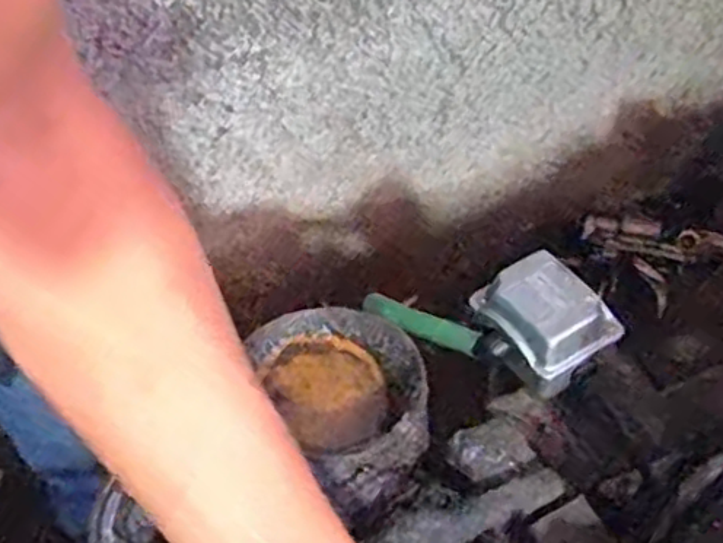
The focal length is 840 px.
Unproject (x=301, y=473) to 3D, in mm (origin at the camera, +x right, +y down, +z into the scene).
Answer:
(-24, 82, 339)

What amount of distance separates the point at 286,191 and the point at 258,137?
0.11 m

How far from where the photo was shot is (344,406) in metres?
0.52

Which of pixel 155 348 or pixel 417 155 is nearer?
pixel 155 348

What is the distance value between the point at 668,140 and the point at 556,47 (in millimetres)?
335

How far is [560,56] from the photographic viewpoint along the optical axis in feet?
3.82

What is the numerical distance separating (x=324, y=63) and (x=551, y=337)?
603 millimetres

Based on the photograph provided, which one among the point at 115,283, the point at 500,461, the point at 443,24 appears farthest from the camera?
the point at 443,24

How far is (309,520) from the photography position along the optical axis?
1.094ft

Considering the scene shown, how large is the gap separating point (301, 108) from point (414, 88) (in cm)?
15.9

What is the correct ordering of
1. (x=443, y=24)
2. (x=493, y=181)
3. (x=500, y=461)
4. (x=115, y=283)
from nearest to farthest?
1. (x=115, y=283)
2. (x=500, y=461)
3. (x=443, y=24)
4. (x=493, y=181)

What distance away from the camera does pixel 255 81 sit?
1.02 m

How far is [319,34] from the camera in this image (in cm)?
100.0

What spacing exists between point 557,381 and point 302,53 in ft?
1.96

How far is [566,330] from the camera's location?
1.783ft

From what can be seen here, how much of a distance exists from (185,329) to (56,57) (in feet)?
0.35

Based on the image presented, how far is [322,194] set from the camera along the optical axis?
1.20 m

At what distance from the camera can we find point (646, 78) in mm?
1268

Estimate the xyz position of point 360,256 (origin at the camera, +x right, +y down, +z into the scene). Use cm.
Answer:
(-0.1, -2.4, 130.8)

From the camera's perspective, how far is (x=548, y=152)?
4.331 feet

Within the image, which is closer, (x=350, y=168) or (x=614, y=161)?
(x=350, y=168)

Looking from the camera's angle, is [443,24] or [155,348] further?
[443,24]

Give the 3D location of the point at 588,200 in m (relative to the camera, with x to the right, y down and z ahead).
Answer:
(0.382, -0.119, 1.399)
